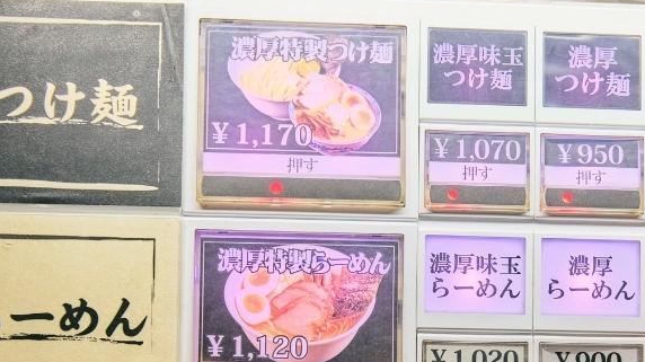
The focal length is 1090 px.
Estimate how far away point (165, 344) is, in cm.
52.1
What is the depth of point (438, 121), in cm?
53.4
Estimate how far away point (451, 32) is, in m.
0.538
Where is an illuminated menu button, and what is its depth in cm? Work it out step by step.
Pixel: (297, 325)
Endpoints: (196, 326), (400, 324)
Span in the image = √((400 - 196)² + (326 - 324)²) = 204 px
Actual span ≈ 9.9 cm
Distance from the camera = focal length × actual span / span in the image = 1090 × 9.9 / 204 = 52.9 cm
